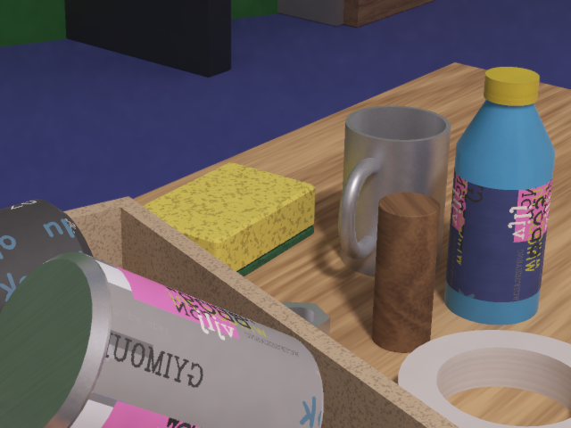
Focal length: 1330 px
<question>Distance of the mug at pixel (388, 173) from the lens? I need it in centimeters. A rough figure will do. Digits only.</question>
<answer>80</answer>
<question>Distance of the bottle at pixel (500, 204) from the lens? I need it in centimeters. A rough figure will do. Digits only.</question>
<answer>74</answer>
<question>How far does the camera sit from the sponge at pixel (240, 214)? I need it in centimeters. A rough figure will do. Digits only.</question>
<answer>83</answer>
